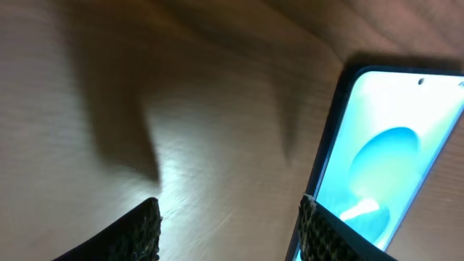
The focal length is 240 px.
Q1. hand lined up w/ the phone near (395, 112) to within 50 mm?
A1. No

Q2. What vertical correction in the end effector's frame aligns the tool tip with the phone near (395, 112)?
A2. Up: 3.2 cm

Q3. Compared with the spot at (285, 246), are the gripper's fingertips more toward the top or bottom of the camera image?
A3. Top

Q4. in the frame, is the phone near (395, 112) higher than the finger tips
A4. Yes

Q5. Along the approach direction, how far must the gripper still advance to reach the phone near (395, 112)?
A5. 3.1 cm

